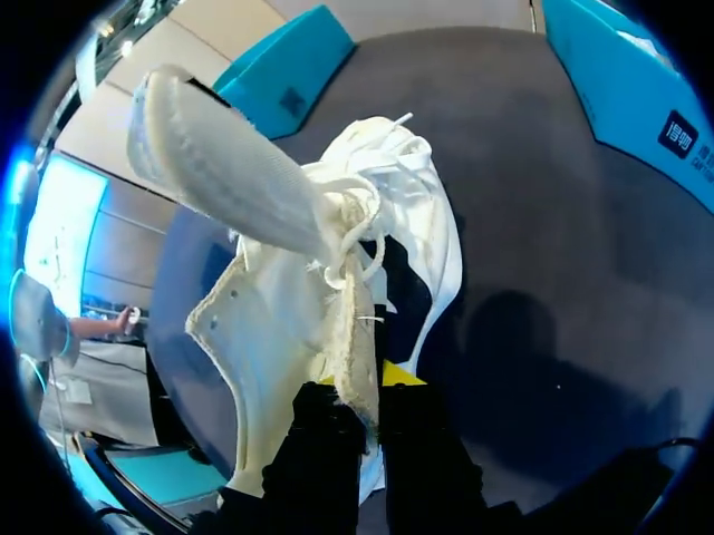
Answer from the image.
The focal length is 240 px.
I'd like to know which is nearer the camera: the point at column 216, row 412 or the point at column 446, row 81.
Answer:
The point at column 446, row 81
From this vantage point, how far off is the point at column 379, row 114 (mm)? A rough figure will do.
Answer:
Around 248 millimeters
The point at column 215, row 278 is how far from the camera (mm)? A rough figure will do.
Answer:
Around 322 millimeters
